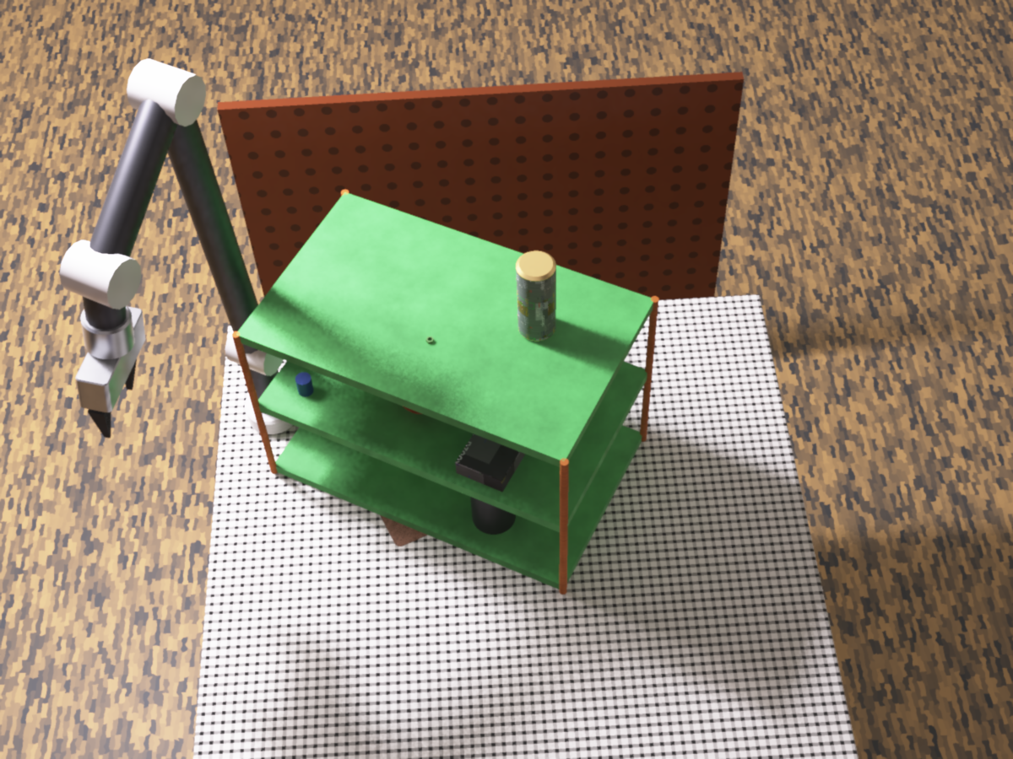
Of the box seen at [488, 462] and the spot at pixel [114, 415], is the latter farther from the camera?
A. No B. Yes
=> B
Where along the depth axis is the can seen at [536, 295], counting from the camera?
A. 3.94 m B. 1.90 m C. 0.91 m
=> B
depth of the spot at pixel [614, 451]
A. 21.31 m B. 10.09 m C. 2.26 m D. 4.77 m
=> C
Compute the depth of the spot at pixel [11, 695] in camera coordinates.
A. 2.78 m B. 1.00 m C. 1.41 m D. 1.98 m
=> A
